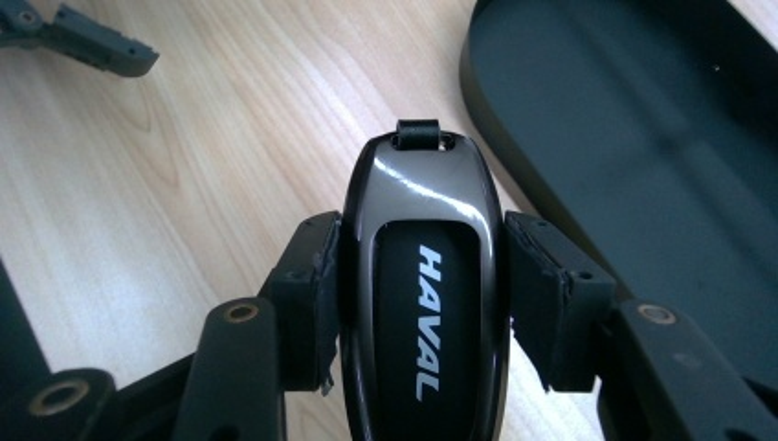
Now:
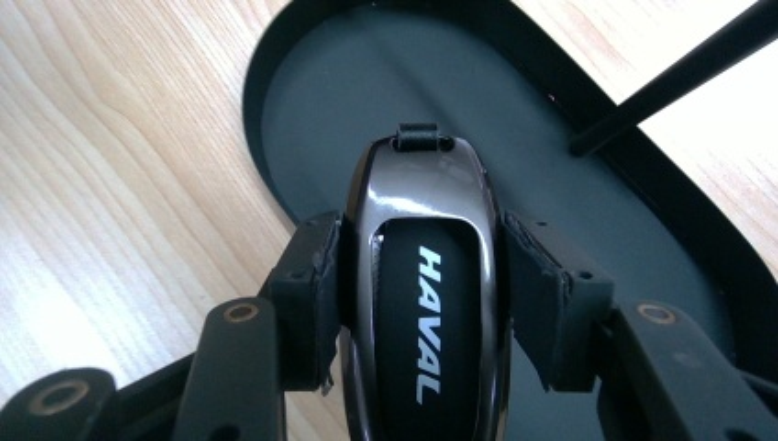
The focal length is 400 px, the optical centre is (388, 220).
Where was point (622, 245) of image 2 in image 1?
[777, 201]
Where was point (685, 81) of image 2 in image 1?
out of view
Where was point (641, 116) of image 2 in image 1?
out of view
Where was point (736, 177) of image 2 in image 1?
out of view
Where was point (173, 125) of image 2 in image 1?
[383, 56]
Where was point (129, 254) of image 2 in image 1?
[342, 158]
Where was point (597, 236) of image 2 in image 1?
[752, 190]
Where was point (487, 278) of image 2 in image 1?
moved
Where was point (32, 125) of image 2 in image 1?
[264, 44]
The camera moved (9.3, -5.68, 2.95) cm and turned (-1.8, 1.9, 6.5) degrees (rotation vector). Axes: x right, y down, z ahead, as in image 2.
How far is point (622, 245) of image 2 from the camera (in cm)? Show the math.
In image 1: (777, 201)
Lens distortion: small
With the camera's turn undone = (777, 201) rotated by (1.8, -1.9, -6.5) degrees = (748, 147)
Disparity in x = 748 − 622 = 126 px
Pixels from centre = 748 − 388 = 360 px
Depth = (focal length × move right − pixels from centre × move ahead) ÷ disparity = (400 × 9.3 − 360 × 2.95) ÷ 126 = (3720 − 1062) ÷ 126 = 2658 ÷ 126 = 21.1 cm
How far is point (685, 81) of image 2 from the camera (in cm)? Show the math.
In image 1: out of view, so can't triangulate
Depth ≈ 14.3 cm
